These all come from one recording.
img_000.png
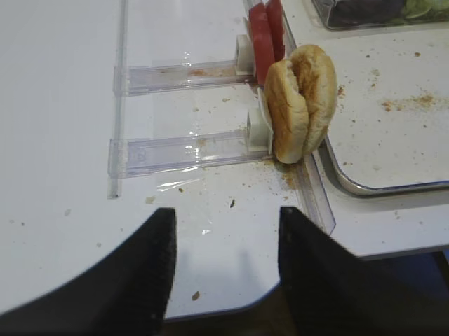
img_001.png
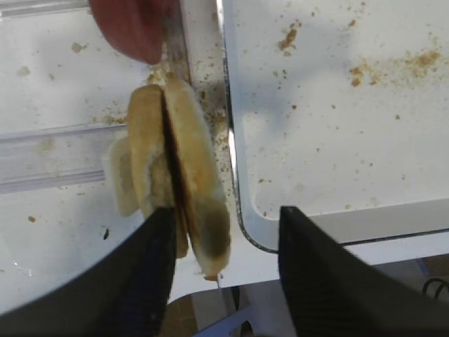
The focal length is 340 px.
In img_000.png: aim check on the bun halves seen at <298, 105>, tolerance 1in no
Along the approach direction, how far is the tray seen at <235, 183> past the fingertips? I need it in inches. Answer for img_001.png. 3.4in
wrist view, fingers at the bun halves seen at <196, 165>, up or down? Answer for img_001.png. up
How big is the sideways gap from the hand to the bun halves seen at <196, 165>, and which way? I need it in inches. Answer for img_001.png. 0.4in left
